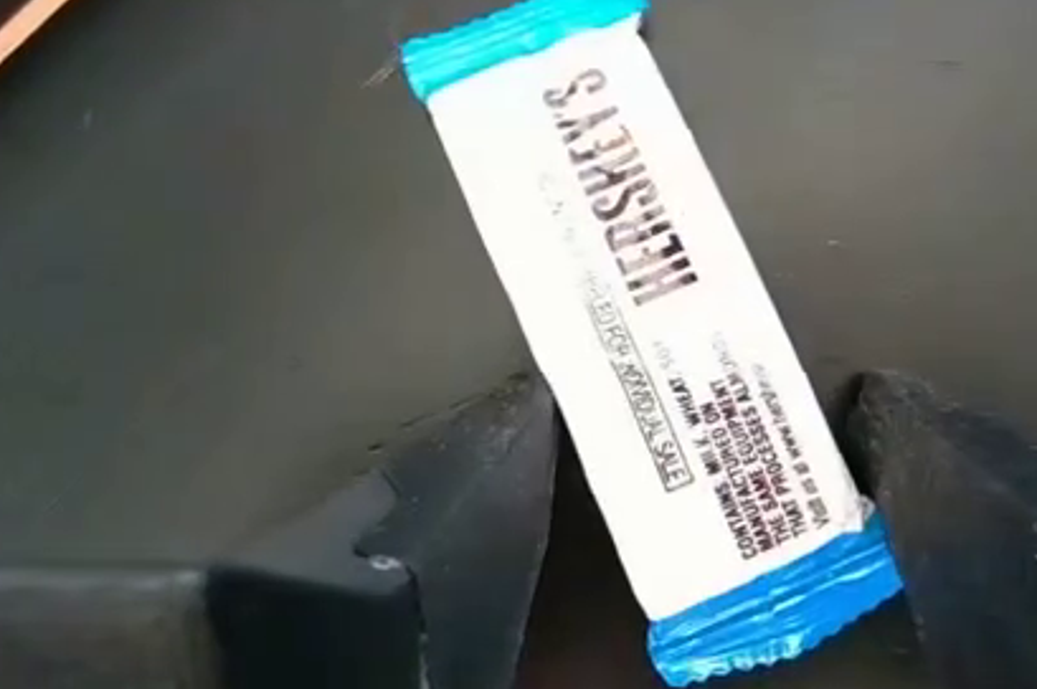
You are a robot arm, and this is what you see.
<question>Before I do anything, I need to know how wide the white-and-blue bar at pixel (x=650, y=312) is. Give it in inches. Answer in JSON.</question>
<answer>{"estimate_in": 1.1}</answer>
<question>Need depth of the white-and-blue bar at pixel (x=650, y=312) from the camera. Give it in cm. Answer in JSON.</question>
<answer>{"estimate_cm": 9.6}</answer>
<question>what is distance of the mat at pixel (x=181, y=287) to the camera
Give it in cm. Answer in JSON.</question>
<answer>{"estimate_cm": 10.1}</answer>
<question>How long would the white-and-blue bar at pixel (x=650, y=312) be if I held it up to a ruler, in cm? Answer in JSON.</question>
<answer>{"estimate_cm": 8.3}</answer>
